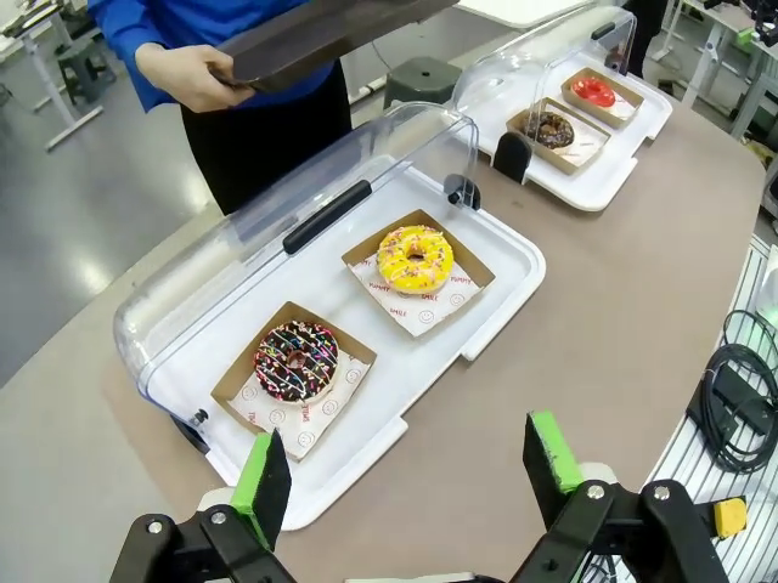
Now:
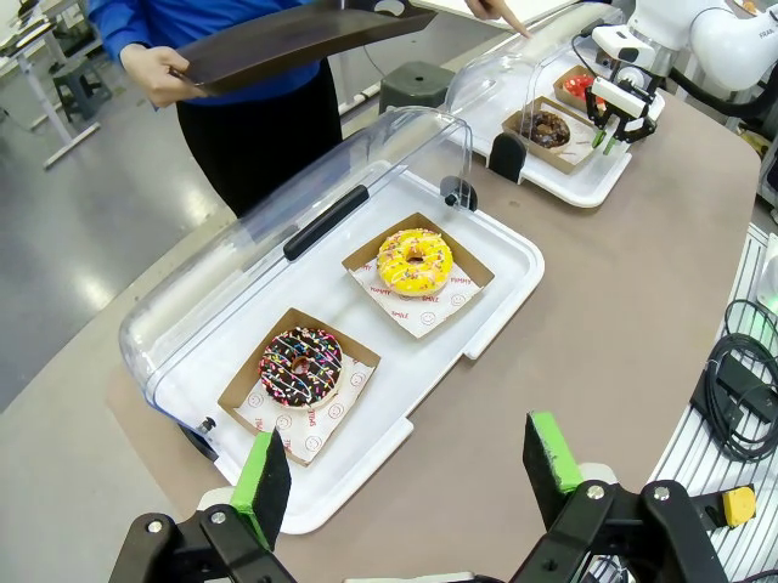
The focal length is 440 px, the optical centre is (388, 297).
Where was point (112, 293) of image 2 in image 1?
[110, 277]
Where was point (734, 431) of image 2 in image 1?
[728, 442]
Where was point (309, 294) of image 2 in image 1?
[307, 288]
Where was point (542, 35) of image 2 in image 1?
[553, 36]
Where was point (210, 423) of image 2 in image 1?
[203, 415]
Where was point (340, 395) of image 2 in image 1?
[335, 391]
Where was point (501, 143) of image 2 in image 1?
[507, 143]
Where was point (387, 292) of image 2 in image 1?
[386, 288]
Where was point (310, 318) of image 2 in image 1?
[307, 312]
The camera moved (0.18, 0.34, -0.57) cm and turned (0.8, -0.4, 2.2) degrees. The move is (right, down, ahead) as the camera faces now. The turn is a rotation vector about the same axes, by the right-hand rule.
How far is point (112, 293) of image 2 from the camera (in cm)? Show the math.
Same point in image 1: (110, 277)
Lens distortion: too large to triangulate
Depth ≈ 166.5 cm
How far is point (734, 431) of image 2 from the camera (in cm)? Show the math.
Same point in image 1: (728, 442)
Lens distortion: too large to triangulate
Depth ≈ 53.0 cm
